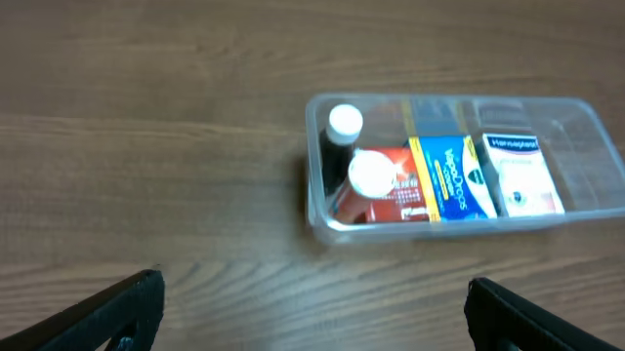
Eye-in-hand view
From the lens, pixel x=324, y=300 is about 316 millimetres away.
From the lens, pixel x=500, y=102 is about 330 millimetres away.
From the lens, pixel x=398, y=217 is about 324 millimetres away.
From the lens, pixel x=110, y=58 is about 391 millimetres away.
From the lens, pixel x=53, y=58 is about 378 millimetres away.
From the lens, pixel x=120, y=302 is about 75 millimetres away.
